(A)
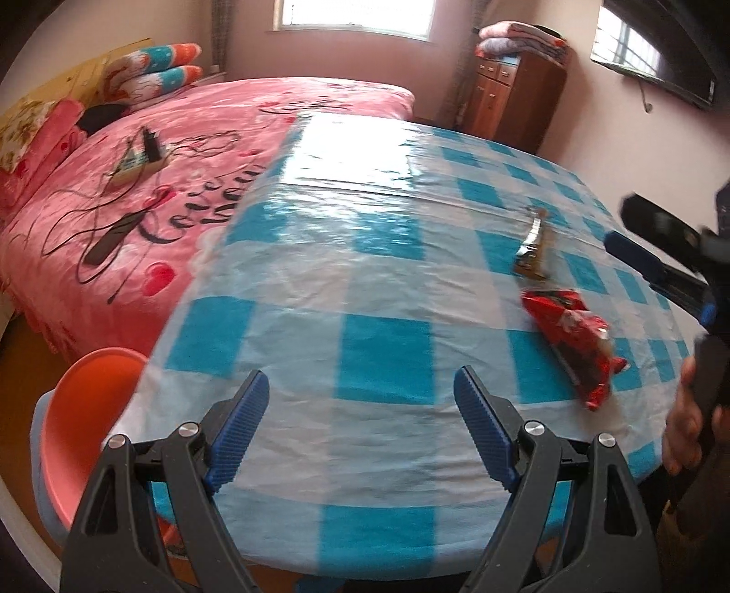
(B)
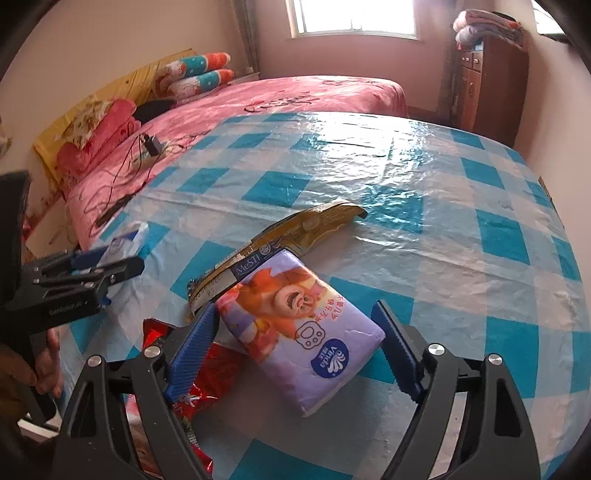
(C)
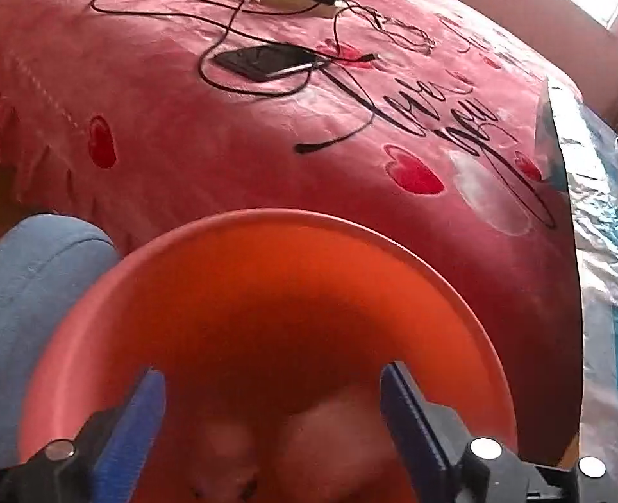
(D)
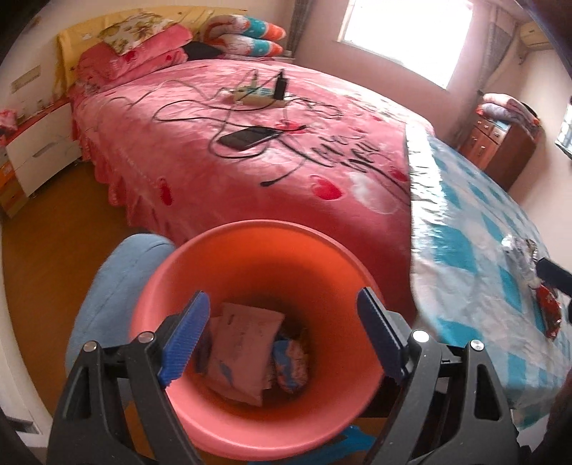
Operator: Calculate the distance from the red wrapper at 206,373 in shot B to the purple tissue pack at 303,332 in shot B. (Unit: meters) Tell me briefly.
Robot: ~0.060 m
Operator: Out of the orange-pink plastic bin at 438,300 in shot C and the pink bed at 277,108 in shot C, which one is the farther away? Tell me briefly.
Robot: Farther: the pink bed
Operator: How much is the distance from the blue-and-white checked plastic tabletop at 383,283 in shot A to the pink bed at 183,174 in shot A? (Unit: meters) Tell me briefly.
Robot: About 0.541 m apart.
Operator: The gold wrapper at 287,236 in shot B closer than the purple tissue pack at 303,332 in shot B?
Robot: no
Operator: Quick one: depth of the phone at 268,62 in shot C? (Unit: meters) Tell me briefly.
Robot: I'd say 0.375 m.
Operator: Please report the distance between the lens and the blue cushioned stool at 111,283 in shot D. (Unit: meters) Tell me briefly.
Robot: It's about 0.173 m away.
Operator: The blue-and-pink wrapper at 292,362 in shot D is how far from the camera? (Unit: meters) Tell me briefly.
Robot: I'd estimate 0.259 m.
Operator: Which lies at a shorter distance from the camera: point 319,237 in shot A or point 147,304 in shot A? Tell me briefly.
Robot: Pretty sure it's point 319,237 in shot A.
